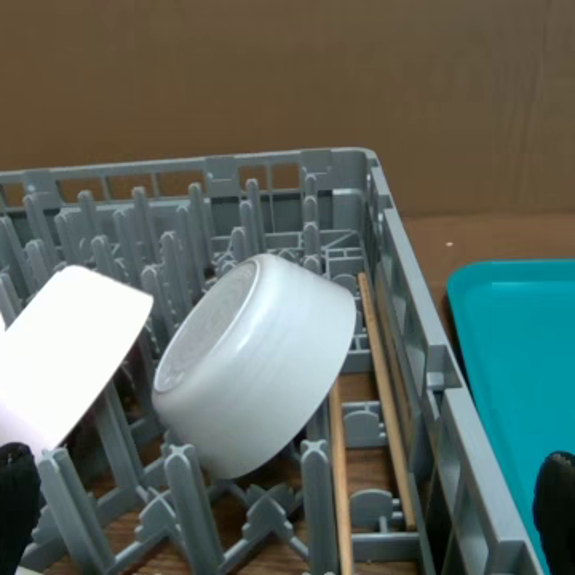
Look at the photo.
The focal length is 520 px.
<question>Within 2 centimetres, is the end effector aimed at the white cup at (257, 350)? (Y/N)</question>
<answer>N</answer>
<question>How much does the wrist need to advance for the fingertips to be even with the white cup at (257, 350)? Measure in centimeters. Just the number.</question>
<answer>11.6</answer>
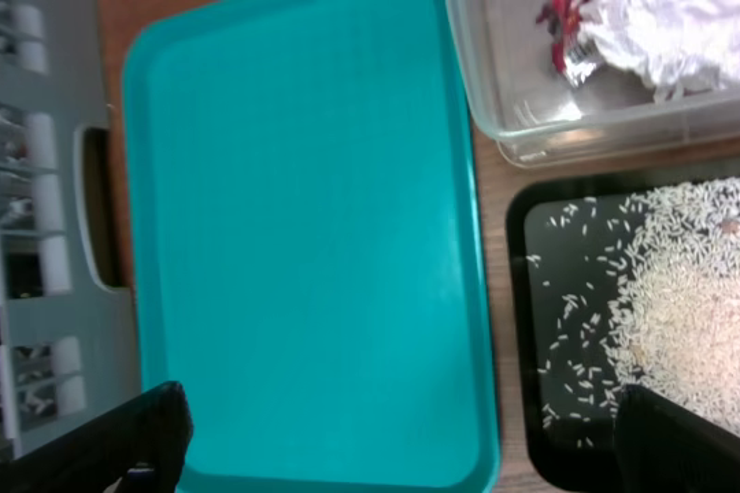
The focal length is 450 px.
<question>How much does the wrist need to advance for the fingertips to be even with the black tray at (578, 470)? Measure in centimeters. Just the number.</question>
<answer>13.5</answer>
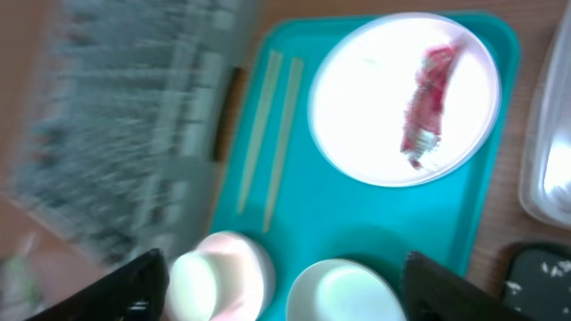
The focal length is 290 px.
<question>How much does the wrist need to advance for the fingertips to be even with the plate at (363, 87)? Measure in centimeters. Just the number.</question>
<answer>28.2</answer>
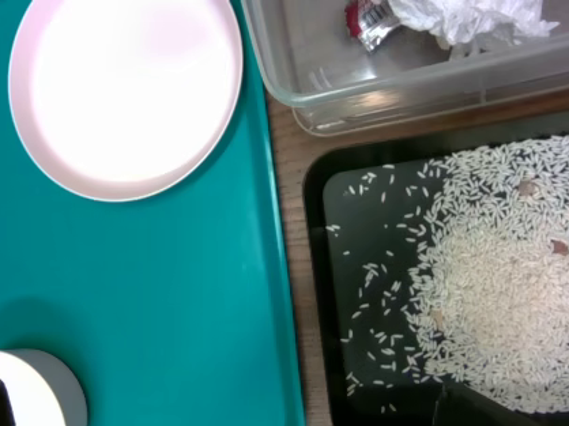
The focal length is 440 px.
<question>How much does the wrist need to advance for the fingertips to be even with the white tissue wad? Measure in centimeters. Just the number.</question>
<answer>17.4</answer>
